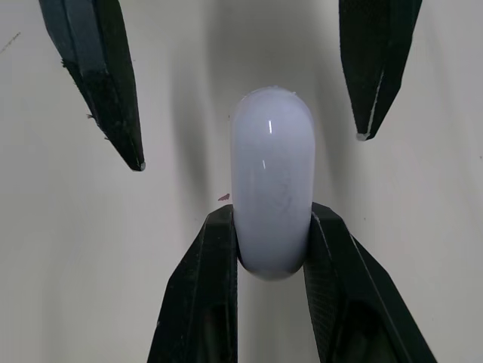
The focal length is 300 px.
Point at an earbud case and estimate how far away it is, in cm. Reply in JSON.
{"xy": [272, 175], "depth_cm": 6.8}
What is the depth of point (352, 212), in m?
0.164
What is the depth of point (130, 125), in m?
0.084
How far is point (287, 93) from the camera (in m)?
0.074
